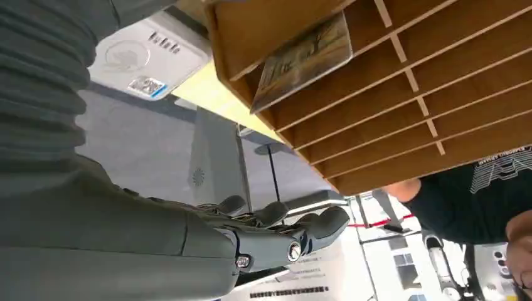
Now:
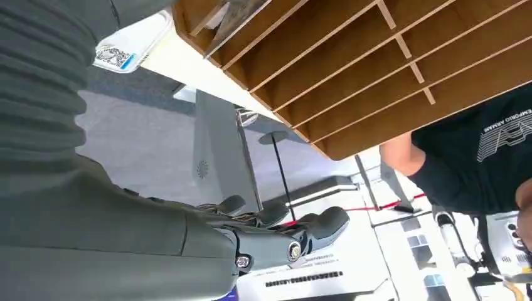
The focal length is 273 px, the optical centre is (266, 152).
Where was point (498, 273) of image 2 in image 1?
[482, 299]
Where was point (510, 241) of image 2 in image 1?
[496, 269]
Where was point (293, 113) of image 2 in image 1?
[312, 151]
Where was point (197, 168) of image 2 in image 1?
[193, 176]
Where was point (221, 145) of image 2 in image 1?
[219, 154]
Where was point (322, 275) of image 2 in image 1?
[307, 289]
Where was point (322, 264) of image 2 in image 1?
[308, 278]
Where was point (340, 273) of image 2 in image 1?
[326, 288]
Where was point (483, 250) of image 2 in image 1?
[469, 276]
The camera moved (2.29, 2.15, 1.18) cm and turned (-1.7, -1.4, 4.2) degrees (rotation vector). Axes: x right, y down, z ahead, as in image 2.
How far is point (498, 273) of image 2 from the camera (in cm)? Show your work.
Match in image 1: (482, 299)
Lens distortion: small
Corrected for the turn = (482, 299) rotated by (1.7, 1.4, -4.2) degrees = (500, 275)
Shift in x = 500 - 498 = 2 px, too small to triangulate
Depth: about 141.3 cm
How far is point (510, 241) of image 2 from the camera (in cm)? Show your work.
Match in image 1: (496, 269)
Lens distortion: small
Corrected for the turn = (496, 269) rotated by (1.7, 1.4, -4.2) degrees = (513, 244)
Shift in x = 513 - 510 = 3 px, too small to triangulate
Depth: about 137.1 cm
